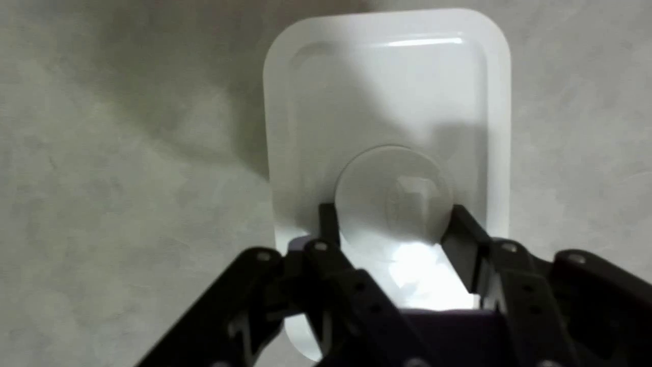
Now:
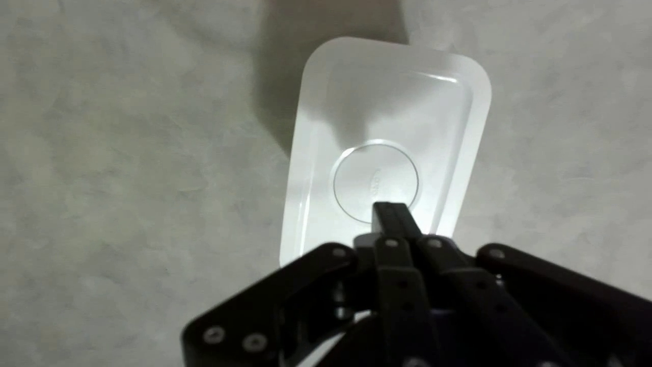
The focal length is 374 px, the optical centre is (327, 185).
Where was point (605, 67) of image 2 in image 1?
[615, 51]
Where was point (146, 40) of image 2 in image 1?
[137, 167]
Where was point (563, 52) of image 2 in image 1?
[561, 50]
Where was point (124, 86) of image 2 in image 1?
[125, 216]
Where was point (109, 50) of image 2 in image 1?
[105, 186]
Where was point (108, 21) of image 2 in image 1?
[98, 160]
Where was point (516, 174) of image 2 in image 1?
[558, 192]
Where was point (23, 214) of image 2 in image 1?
out of view
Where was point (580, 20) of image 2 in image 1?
[568, 14]
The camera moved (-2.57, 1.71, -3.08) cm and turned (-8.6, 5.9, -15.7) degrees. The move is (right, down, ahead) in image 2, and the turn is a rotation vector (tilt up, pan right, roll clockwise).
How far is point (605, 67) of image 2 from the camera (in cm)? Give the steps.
Same point in image 1: (615, 51)
Lens distortion: small
With the camera's turn undone = (615, 51) rotated by (8.6, -5.9, 15.7) degrees = (602, 76)
Shift in y = 76 - 67 = 9 px, too small to triangulate
Depth by eye ≈ 35.5 cm
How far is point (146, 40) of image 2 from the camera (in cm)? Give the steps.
Same point in image 1: (137, 167)
Lens distortion: small
With the camera's turn undone = (137, 167) rotated by (8.6, -5.9, 15.7) degrees = (101, 46)
Shift in x = 101 - 146 = -45 px
Pixels from centre = 101 - 327 = -226 px
Depth = (focal length · move right - pixels from centre · move ahead) / shift = (374 · (-2.57) - (-226) · (-3.08)) / (-45) = (-961.18 - 696.08) / (-45) = -1657.26 / (-45) = 36.8 cm
